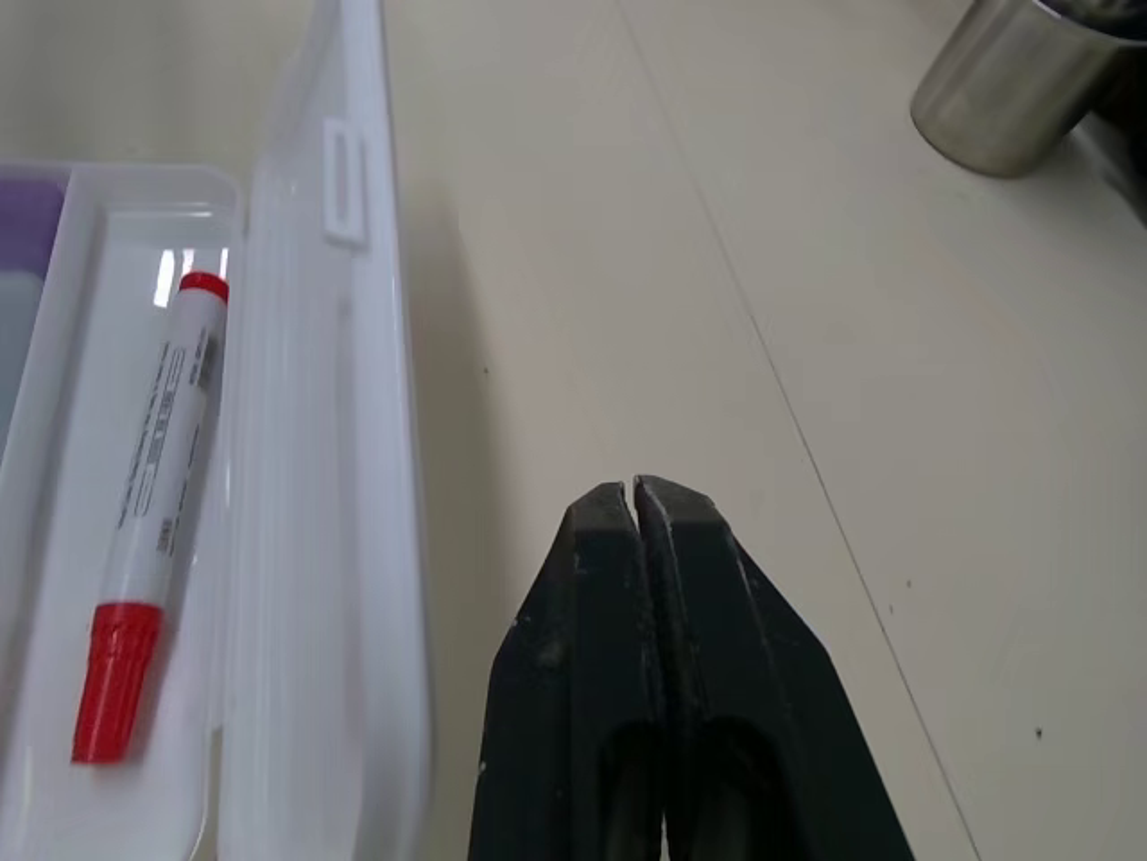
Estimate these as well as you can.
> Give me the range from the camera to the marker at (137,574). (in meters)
About 0.161 meters.
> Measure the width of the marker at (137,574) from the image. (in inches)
It measures about 0.5 inches.
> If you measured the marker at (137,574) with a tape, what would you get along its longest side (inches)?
Probably 5.1 inches.
